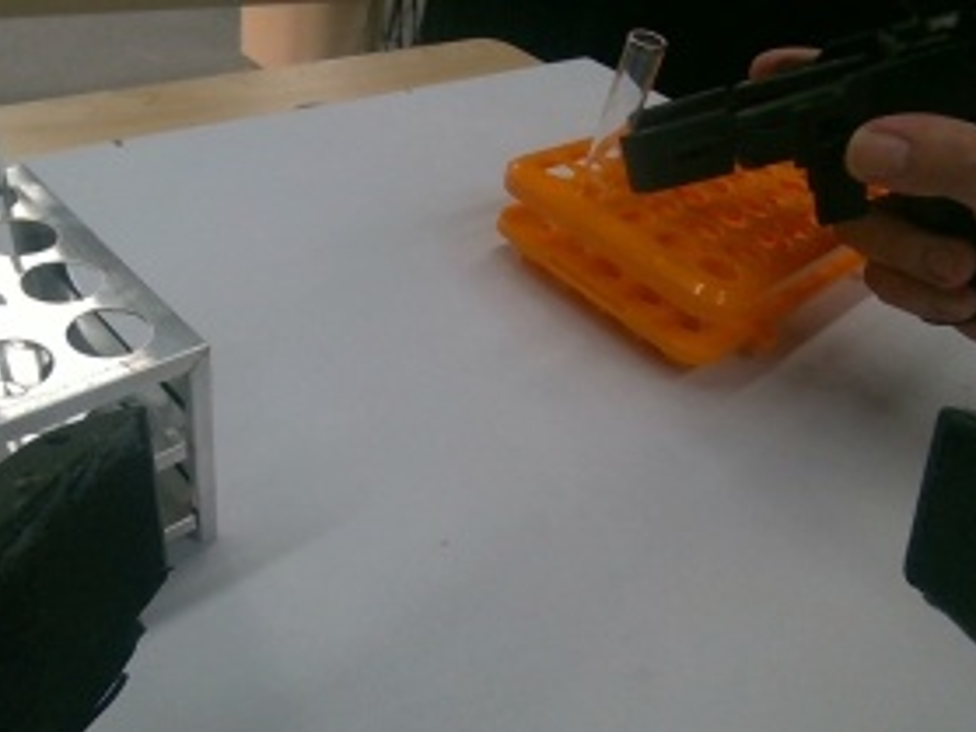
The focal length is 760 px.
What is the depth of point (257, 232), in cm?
35.2
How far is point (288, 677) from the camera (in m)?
0.204
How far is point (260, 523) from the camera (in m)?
0.238
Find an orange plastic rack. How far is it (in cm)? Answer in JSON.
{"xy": [697, 257], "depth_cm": 31.1}
